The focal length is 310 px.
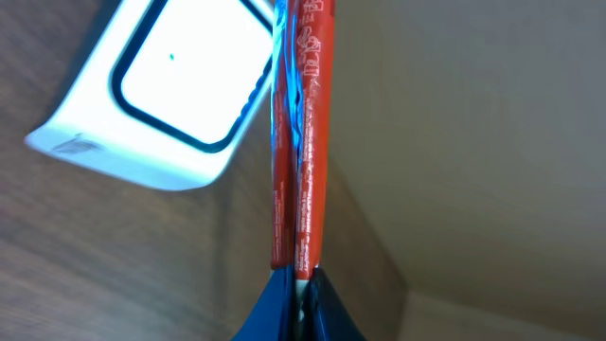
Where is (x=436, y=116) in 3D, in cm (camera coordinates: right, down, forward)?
(12.6, -4.9, 28.3)

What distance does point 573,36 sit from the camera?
18.8 centimetres

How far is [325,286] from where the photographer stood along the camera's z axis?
7.8cm

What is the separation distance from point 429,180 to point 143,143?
12.41 inches

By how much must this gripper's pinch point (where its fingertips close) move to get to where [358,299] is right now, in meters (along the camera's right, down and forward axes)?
(0.096, 0.178, 0.407)

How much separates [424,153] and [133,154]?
0.28m

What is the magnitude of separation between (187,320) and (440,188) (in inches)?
11.98

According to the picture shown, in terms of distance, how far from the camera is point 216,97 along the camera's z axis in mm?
176

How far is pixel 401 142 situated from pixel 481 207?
0.445ft

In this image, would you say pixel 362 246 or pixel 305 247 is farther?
pixel 362 246

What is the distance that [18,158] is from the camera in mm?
160

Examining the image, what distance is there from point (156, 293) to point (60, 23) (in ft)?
0.60

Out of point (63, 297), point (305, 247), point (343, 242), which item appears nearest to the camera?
point (305, 247)

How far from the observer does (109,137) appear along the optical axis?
143 mm

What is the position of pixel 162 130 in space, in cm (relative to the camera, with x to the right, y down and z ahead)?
(-7.0, -2.0, 15.6)

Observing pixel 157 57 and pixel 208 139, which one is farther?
pixel 208 139

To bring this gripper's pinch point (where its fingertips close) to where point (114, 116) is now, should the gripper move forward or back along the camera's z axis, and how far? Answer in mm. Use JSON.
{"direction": "forward", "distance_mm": 44}

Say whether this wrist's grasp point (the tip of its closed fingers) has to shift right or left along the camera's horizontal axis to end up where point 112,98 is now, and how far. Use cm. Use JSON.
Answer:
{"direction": "left", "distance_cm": 8.3}

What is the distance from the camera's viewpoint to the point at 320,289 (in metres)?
0.08

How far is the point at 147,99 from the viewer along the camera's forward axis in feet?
0.48

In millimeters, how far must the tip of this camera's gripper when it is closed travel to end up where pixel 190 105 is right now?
115

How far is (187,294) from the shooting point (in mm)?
245

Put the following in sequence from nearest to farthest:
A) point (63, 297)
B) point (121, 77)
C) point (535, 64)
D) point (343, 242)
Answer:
point (121, 77) → point (63, 297) → point (535, 64) → point (343, 242)

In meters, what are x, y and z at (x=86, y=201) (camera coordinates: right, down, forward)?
(-0.130, 0.019, 0.186)

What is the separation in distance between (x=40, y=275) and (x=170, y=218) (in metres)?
0.08

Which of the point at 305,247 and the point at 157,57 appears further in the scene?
the point at 157,57

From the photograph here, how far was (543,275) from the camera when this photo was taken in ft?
1.43
